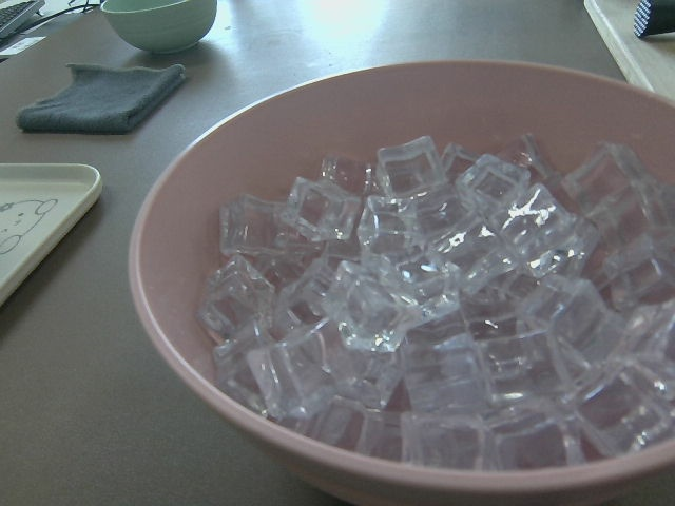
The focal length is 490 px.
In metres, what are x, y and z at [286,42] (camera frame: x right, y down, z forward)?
(-0.060, -0.247, 0.567)

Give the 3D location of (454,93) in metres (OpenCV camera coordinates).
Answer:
(0.059, -0.083, 0.251)

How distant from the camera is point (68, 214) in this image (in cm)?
32.6

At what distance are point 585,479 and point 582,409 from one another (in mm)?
52

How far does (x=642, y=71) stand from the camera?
14.94 inches

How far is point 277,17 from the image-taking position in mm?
645

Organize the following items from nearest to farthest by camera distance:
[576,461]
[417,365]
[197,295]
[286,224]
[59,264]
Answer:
[576,461], [417,365], [197,295], [286,224], [59,264]

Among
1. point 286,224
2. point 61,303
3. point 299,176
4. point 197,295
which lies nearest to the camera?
point 197,295

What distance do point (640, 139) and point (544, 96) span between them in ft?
0.159

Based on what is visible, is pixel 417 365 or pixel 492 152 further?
pixel 492 152

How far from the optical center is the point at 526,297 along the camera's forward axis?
0.177 metres

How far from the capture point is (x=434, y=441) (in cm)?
13.9

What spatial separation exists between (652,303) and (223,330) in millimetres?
152

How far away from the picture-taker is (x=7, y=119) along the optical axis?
0.490m

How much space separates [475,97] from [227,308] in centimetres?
16.1

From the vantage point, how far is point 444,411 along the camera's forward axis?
149mm

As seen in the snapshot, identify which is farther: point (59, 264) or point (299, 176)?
point (59, 264)

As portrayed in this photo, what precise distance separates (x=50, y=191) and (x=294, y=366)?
0.988ft

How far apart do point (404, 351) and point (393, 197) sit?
9.7 centimetres

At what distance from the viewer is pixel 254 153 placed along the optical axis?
23.4 cm

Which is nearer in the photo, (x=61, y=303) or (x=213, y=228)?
(x=213, y=228)

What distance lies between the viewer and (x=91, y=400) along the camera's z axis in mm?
229

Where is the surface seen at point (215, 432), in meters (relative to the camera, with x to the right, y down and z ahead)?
(-0.052, 0.075, 0.209)
